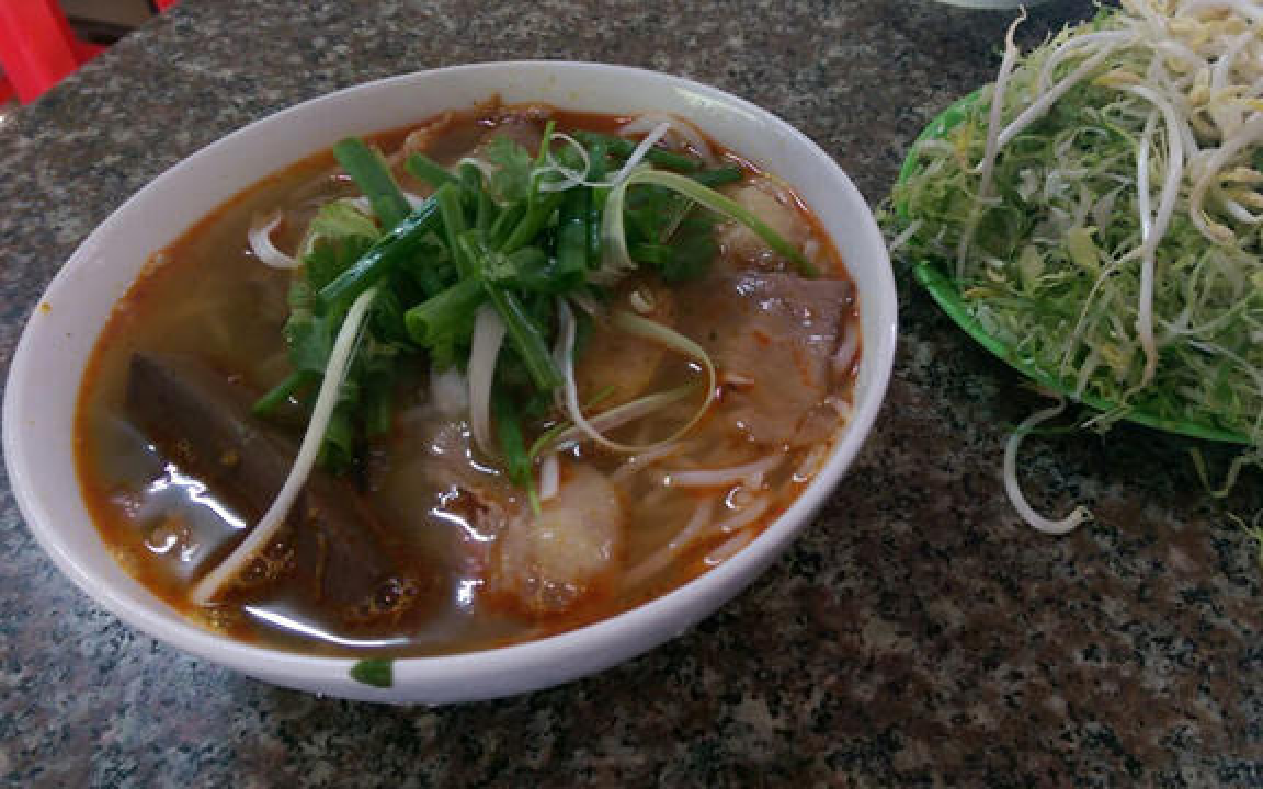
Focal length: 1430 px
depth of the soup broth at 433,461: 30.0 cm
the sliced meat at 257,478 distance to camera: 29.2 cm
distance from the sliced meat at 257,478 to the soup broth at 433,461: 3.6 cm
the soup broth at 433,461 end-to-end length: 16.4 cm
